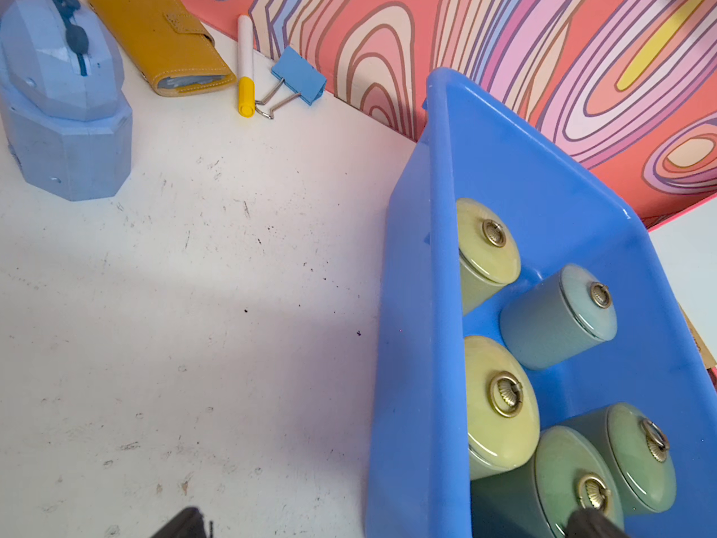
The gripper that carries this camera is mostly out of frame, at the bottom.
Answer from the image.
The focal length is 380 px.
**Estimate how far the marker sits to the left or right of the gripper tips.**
0.131 meters left.

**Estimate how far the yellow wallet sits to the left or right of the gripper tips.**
0.188 meters left.

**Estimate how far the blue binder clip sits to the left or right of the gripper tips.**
0.097 meters left.

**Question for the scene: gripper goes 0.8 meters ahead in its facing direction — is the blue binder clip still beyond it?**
No.

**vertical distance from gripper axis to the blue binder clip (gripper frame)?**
0.122 meters up.

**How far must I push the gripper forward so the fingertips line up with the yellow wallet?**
0.323 meters.

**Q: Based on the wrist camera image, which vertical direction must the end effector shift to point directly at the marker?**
Up.

